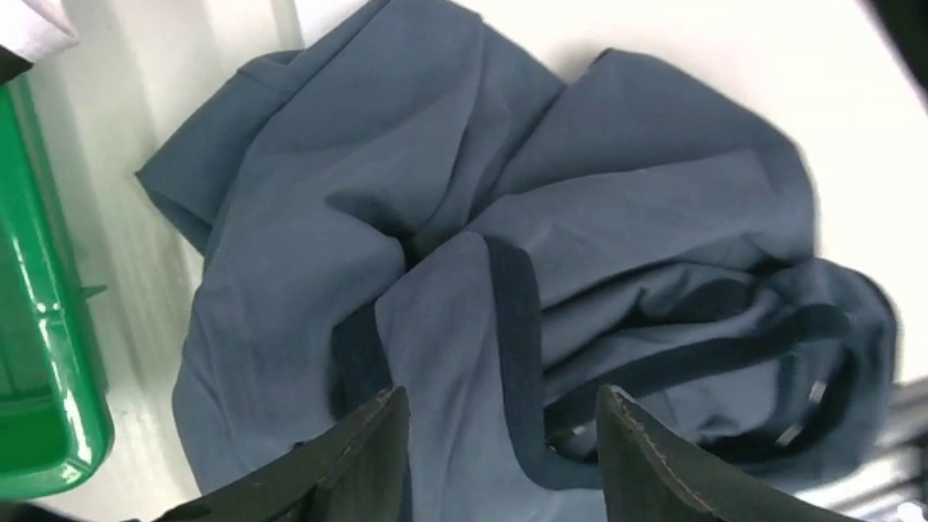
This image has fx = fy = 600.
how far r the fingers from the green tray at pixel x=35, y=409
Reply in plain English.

Roughly 21.5 centimeters.

